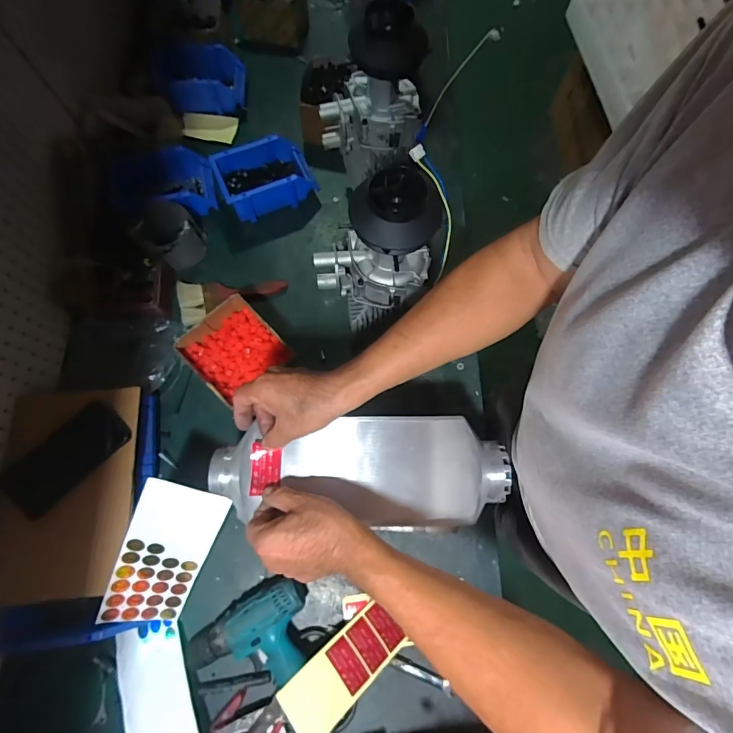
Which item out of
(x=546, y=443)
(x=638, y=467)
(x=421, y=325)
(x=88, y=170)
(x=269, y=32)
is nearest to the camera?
(x=638, y=467)

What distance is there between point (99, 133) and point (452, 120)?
2.601 feet

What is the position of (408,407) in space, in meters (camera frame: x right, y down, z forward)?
(0.074, 0.072, 0.720)

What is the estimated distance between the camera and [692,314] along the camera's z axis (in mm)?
193

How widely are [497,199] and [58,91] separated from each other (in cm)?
147.3

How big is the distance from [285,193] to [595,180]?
0.646 m

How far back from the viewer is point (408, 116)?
63.3 centimetres

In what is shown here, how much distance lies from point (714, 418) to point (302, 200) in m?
0.801

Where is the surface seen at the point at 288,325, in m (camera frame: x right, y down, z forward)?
(-0.145, -0.075, 0.754)

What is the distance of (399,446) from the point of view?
0.503 m

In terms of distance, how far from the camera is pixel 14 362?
2.084 feet

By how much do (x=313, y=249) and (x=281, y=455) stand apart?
1.583ft

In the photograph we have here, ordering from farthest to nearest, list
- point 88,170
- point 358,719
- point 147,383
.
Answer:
point 88,170 → point 147,383 → point 358,719

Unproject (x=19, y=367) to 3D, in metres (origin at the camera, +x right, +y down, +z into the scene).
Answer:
(-0.549, 0.001, 0.644)

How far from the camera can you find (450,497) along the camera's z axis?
0.488 meters

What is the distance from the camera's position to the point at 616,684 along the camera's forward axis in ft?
0.927

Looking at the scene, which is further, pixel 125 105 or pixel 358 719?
pixel 125 105

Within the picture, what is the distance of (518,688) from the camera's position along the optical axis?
285mm

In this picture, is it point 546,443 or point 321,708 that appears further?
point 321,708

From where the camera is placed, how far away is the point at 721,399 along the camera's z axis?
0.170 meters

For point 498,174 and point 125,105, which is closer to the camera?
point 125,105

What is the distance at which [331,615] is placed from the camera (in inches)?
24.61

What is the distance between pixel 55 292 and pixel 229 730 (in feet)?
2.421
